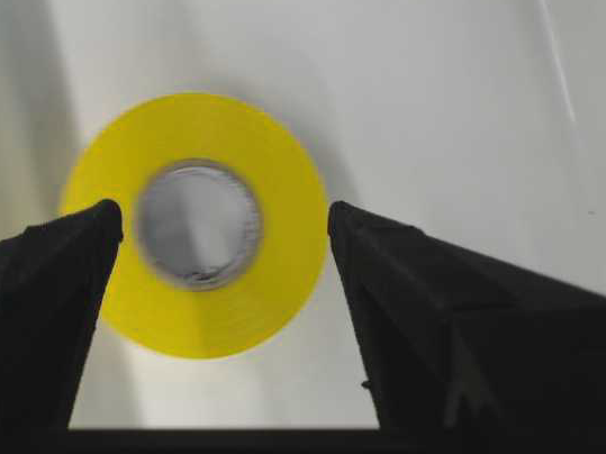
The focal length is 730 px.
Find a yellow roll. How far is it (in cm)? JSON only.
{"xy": [168, 130], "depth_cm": 21.1}
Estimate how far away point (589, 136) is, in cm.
24.6
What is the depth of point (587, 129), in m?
0.246
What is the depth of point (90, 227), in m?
0.131
